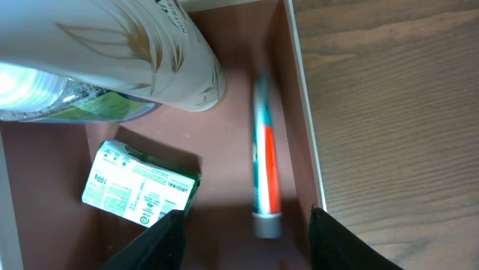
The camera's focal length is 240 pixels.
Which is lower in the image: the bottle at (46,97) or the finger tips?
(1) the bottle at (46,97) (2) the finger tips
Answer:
(2) the finger tips
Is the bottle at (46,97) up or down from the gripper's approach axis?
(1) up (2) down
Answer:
(1) up
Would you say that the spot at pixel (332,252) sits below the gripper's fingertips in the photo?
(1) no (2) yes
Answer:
(2) yes
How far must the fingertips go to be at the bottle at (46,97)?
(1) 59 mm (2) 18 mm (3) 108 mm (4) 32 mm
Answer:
(3) 108 mm
